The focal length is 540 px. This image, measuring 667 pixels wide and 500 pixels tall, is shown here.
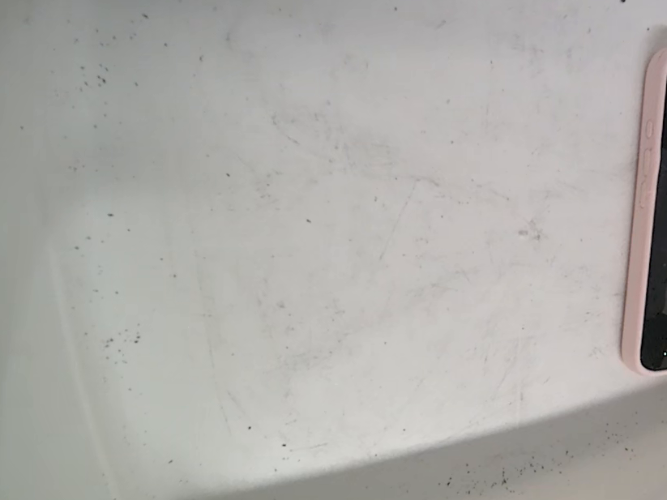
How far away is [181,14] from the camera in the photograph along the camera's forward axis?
7.16 inches

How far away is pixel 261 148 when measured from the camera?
0.192m

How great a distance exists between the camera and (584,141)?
0.756 feet

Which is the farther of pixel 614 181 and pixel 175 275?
pixel 614 181

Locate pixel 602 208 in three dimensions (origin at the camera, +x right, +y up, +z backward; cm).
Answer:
(12.6, 1.9, -23.9)

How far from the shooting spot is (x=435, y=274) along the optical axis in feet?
0.709

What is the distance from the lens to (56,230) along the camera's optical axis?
177 millimetres

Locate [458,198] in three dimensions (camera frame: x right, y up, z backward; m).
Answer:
(0.051, 0.019, -0.215)

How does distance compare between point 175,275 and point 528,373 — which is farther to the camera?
point 528,373

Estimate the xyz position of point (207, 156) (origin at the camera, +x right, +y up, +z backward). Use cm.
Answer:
(-3.6, 2.5, -18.7)

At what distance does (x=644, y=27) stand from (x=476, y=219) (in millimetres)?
118

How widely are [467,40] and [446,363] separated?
0.390ft

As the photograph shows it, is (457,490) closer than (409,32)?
No

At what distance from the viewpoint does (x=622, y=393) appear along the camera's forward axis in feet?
0.855

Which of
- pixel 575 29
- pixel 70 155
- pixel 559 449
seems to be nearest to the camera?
pixel 70 155

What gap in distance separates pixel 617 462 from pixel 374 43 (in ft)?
0.756

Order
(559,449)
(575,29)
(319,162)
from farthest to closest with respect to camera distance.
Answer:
1. (559,449)
2. (575,29)
3. (319,162)

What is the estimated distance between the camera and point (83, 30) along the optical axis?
0.175 m

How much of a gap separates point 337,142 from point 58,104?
0.077 metres

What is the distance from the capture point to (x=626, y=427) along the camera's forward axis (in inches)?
10.45

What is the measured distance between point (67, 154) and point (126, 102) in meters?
0.021

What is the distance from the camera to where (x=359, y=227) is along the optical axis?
8.05 inches

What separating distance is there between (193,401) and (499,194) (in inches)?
5.36
